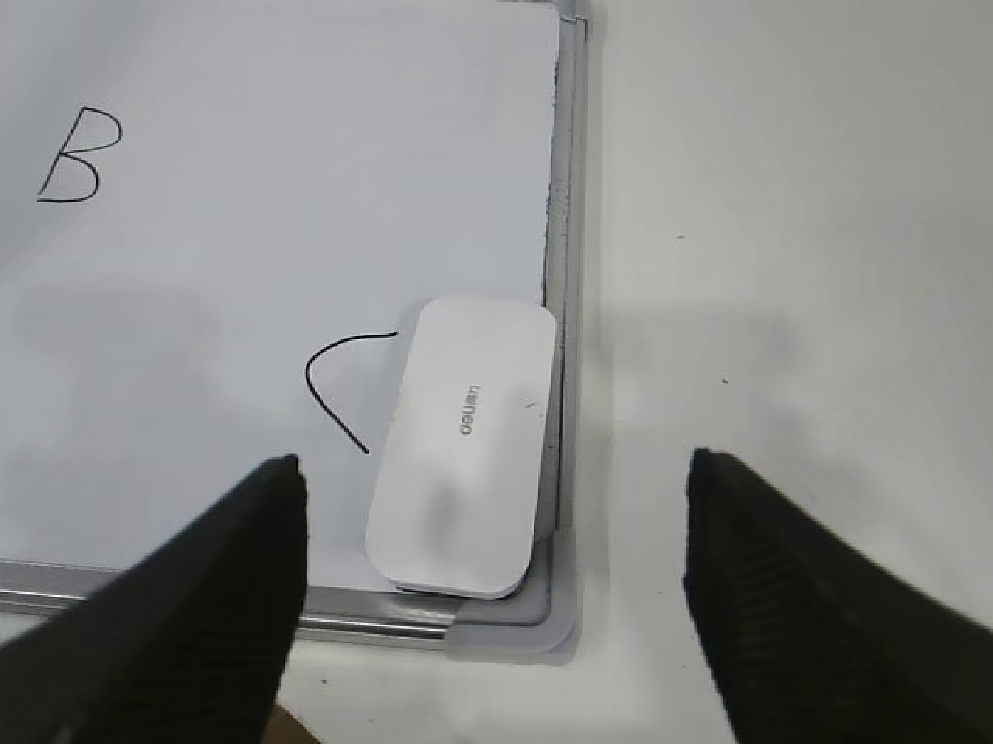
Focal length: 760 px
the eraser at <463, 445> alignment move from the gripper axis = Left: 9 millimetres / down: 88 millimetres.
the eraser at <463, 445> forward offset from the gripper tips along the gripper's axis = 157 millimetres.
